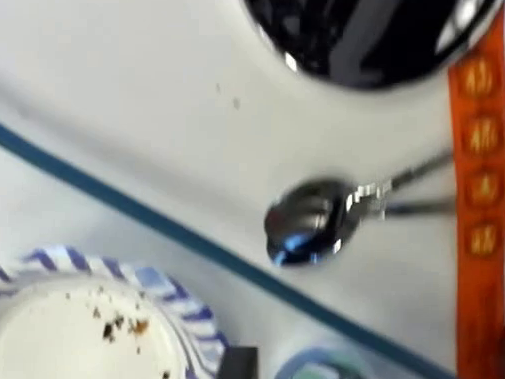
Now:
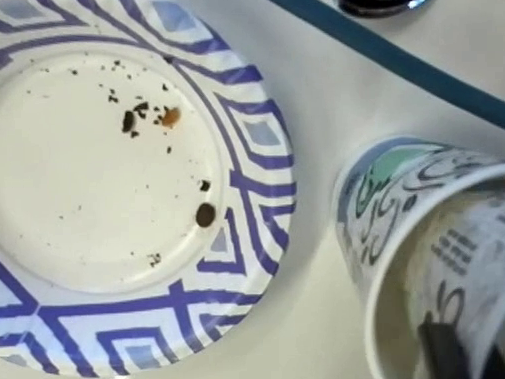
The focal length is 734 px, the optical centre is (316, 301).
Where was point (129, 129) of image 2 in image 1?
[108, 336]
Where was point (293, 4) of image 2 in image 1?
[236, 271]
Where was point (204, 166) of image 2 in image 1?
[165, 362]
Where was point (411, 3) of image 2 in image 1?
[325, 256]
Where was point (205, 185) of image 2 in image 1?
[165, 375]
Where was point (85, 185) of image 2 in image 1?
[70, 376]
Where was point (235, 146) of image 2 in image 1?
[190, 352]
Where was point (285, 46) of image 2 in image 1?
[231, 286]
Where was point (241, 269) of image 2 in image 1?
out of view
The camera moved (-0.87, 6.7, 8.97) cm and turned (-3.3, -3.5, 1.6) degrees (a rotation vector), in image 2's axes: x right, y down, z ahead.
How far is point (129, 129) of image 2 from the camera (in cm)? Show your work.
In image 1: (108, 336)
Lens distortion: small
Corrected for the turn = (108, 336) rotated by (3.3, 3.5, -1.6) degrees = (156, 299)
Disparity in y = 299 - 129 = 170 px
Pixels from centre = 299 - 301 = -2 px
Depth = (focal length * move down - pixels from centre * move ahead) / disparity = (734 * 6.7 - (-2) * 8.97) / 170 = (4917.8 - (-17.94)) / 170 = 4935.74 / 170 = 29.0 cm
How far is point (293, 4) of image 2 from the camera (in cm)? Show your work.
In image 1: (236, 271)
Lens distortion: small
Corrected for the turn = (236, 271) rotated by (3.3, 3.5, -1.6) degrees = (280, 230)
Disparity in y = 230 - 4 = 226 px
Pixels from centre = 230 - 301 = -71 px
Depth = (focal length * move down - pixels from centre * move ahead) / disparity = (734 * 6.7 - (-71) * 8.97) / 226 = (4917.8 - (-636.87)) / 226 = 5554.67 / 226 = 24.6 cm
